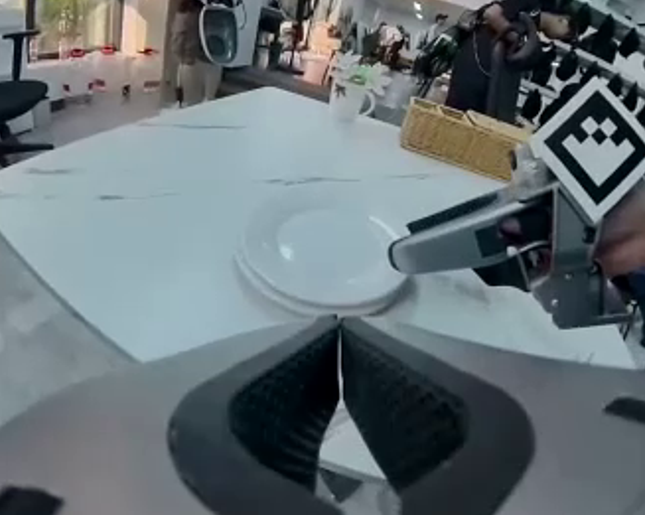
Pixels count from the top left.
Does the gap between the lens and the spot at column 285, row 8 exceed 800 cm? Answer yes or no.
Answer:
No
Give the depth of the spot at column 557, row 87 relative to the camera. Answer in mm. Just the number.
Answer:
1780
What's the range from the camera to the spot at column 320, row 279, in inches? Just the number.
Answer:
10
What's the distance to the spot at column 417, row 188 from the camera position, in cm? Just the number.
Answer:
44
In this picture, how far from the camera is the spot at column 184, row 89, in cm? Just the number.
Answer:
220
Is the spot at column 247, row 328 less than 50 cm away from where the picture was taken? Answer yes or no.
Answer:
Yes
